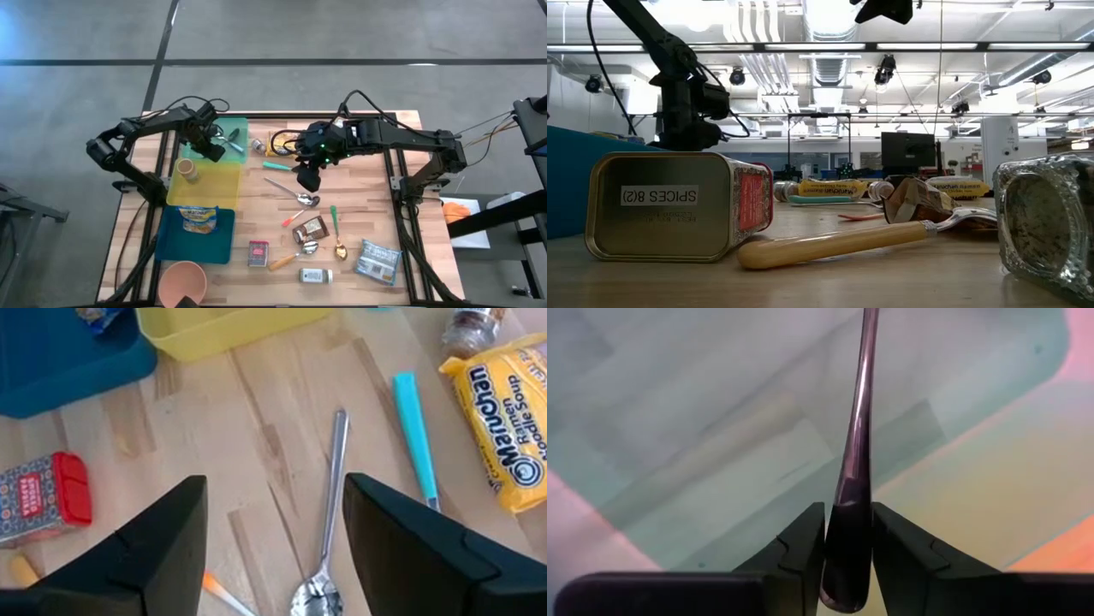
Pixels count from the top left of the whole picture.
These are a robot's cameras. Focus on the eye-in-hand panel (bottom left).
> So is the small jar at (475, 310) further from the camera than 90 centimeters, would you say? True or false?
false
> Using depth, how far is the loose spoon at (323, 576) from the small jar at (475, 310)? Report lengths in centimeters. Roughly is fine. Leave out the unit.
25
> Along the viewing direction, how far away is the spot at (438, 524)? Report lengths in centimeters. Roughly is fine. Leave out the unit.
8
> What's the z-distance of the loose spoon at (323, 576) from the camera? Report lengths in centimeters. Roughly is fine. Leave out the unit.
37
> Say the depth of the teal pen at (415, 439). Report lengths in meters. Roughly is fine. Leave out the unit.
0.38
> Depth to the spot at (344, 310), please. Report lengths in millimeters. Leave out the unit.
427
